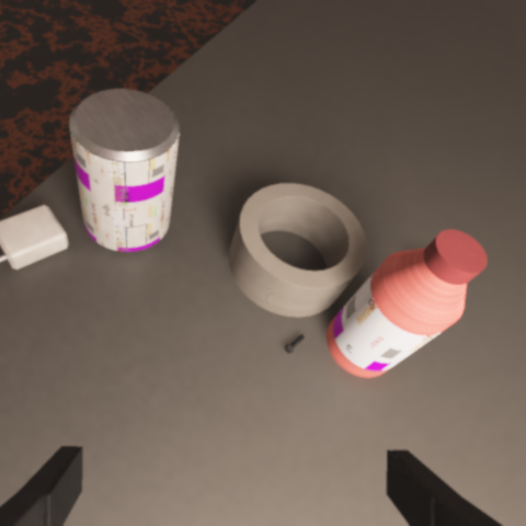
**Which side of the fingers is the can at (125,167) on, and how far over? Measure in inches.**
2.5 inches to the left.

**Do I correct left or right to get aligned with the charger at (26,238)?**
Left.

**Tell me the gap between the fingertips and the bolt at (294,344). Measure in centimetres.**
Around 20.3 centimetres.

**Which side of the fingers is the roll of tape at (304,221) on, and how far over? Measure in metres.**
0.076 metres to the right.

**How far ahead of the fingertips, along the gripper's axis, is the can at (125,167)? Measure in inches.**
Around 5.6 inches.

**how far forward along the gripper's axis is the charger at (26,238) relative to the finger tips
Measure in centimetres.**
Around 19.4 centimetres.

